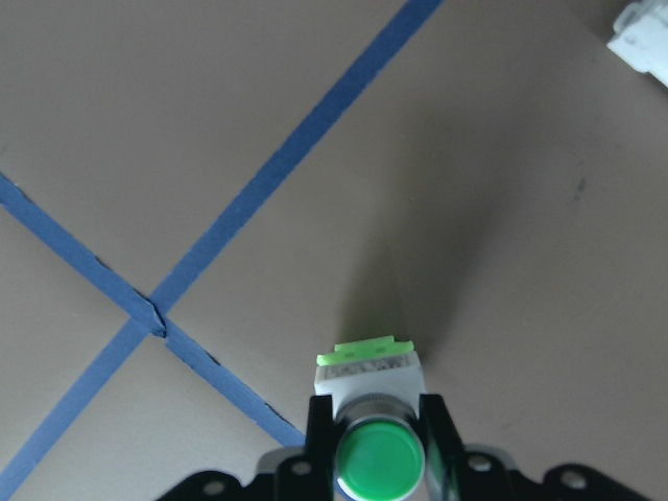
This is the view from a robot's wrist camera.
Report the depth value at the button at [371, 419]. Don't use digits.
Fourteen centimetres
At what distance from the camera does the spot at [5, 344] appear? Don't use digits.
Twenty centimetres
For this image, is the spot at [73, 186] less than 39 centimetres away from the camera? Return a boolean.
True
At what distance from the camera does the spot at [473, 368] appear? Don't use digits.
Twenty centimetres
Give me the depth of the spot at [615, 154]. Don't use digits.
Eighteen centimetres
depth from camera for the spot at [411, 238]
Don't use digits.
Nineteen centimetres
